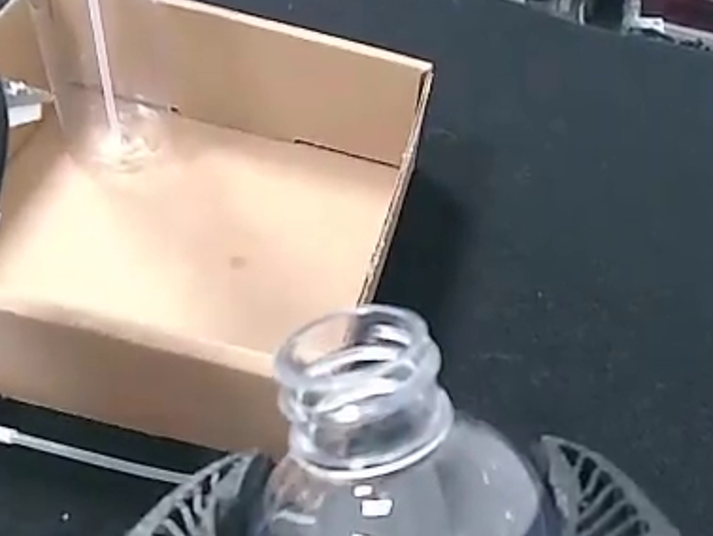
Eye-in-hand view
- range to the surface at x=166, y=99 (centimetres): 34.2
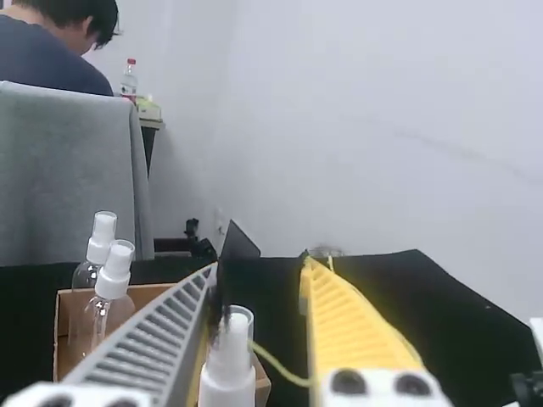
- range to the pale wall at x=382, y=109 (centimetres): 99.9
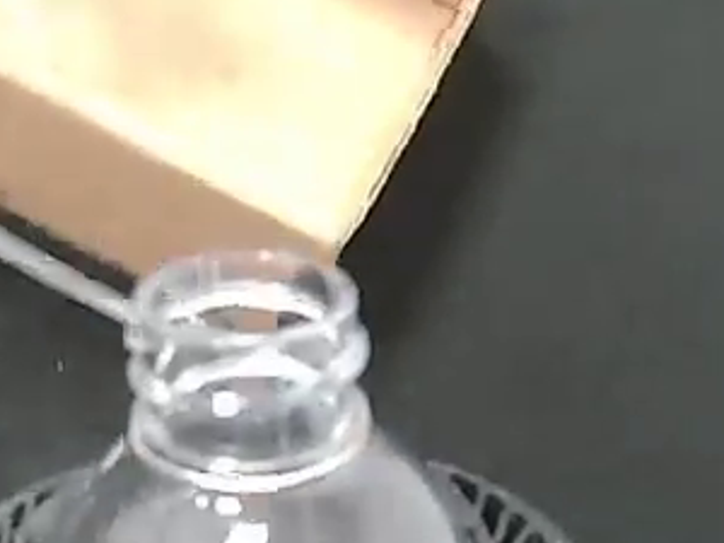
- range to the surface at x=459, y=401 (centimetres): 28.5
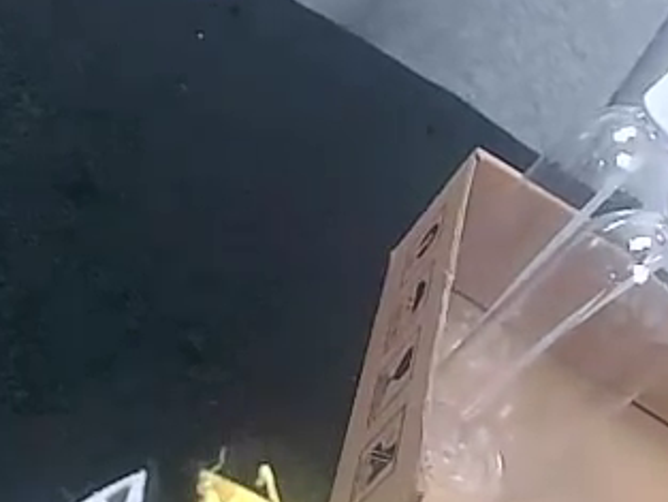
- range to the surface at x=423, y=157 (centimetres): 43.3
